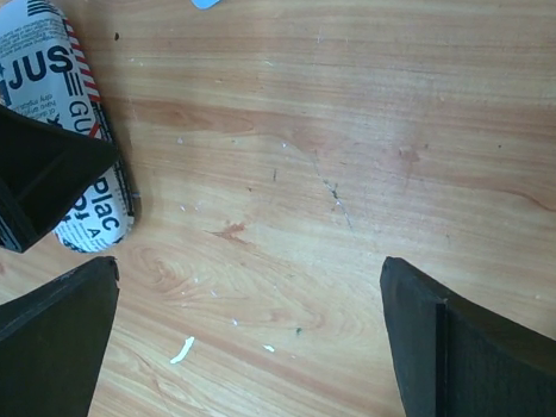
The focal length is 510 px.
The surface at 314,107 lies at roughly 24.4 centimeters from the camera.
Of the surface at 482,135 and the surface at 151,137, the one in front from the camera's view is the surface at 482,135.
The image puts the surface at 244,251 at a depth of 28.9 centimeters.
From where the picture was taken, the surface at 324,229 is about 25.9 centimeters away.
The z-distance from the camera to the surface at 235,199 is 28.3 centimeters.
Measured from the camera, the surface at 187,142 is 29.0 centimeters away.
